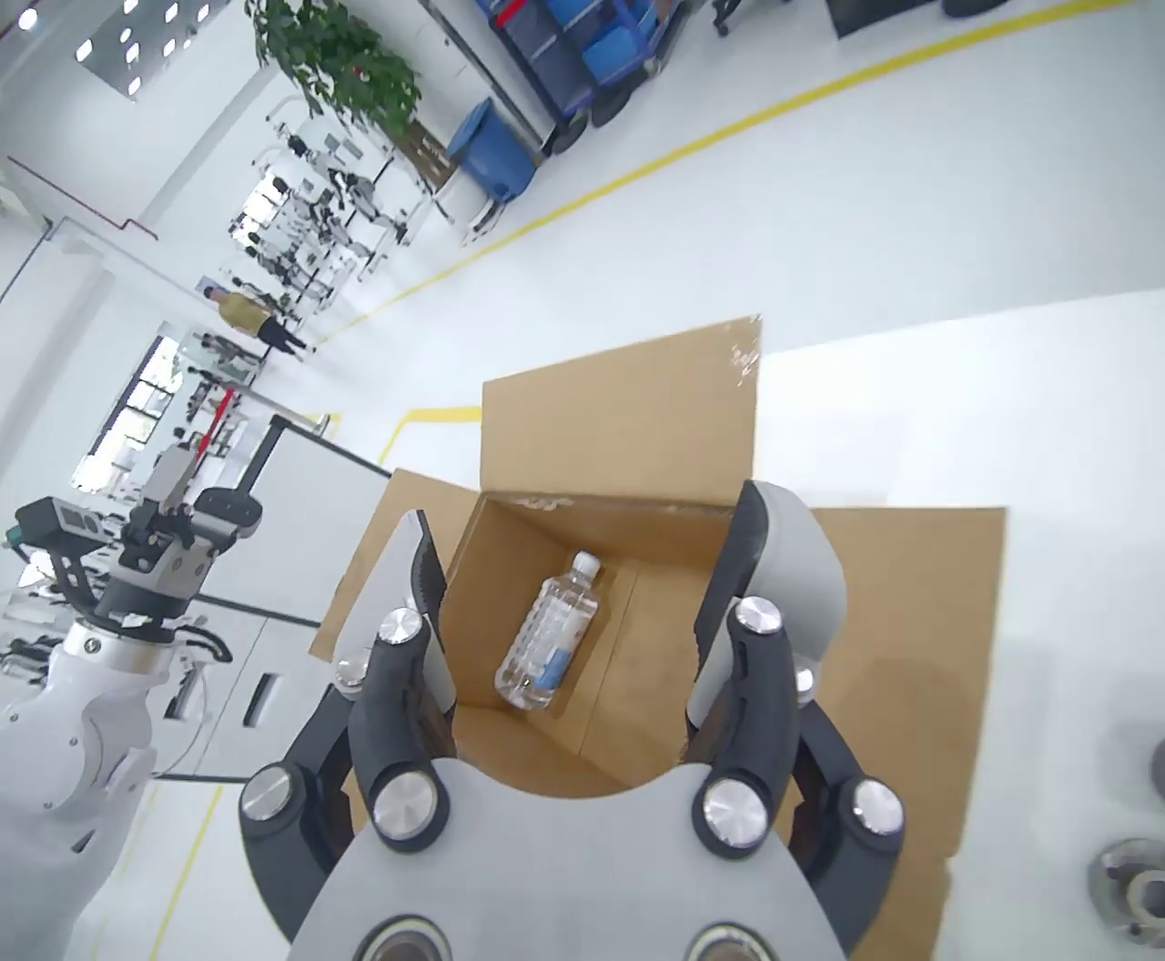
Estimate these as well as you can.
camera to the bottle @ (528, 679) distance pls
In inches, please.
Roughly 18.6 inches from the viewpoint.
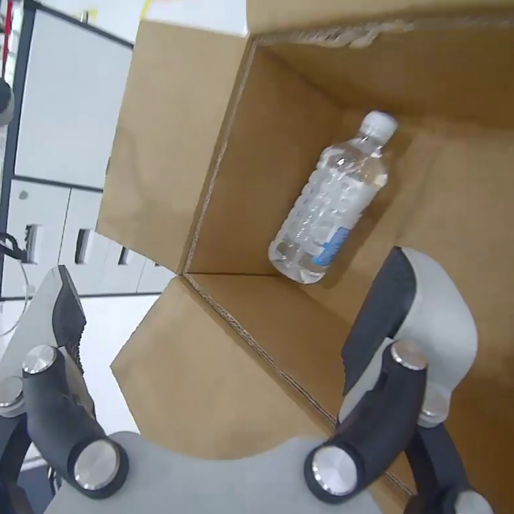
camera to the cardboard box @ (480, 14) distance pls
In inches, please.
Roughly 5.5 inches from the viewpoint.
